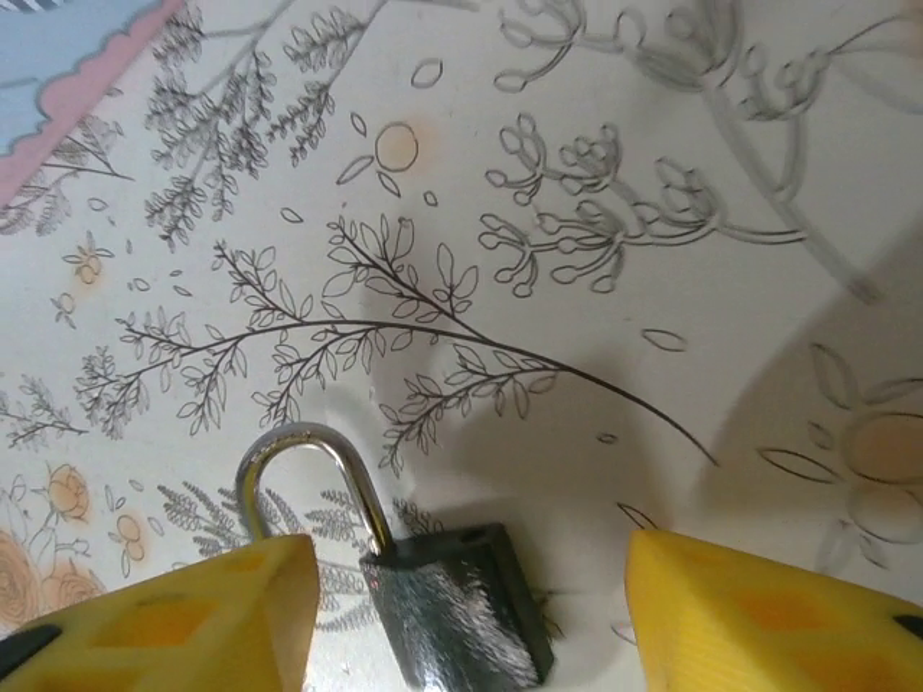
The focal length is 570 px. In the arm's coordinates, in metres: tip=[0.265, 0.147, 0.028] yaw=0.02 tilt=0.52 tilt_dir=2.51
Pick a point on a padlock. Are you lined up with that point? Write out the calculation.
Padlock: at (456, 609)
Spot straight below the gripper: (499, 528)
Offset right in the image ≈ -0.006 m
Offset up in the image ≈ -0.015 m
Image right, in the arm's axes = (cos(yaw), sin(yaw)) = (cos(0.02), sin(0.02)) = (1.000, 0.020)
Image up, in the arm's axes = (-sin(yaw), cos(yaw)) = (-0.020, 1.000)
Move = offset right · image right + offset up · image up = -0.006 · (1.000, 0.020) + (-0.015) · (-0.020, 1.000) = (-0.006, -0.015) m
Goal = tip + move = (0.265, 0.147) + (-0.006, -0.015) = (0.259, 0.132) m
Distance to move = √((-0.006)² + (-0.015)²) = 0.016 m
Lined up (within 0.02 m)? 0.016 < 0.02, so yes
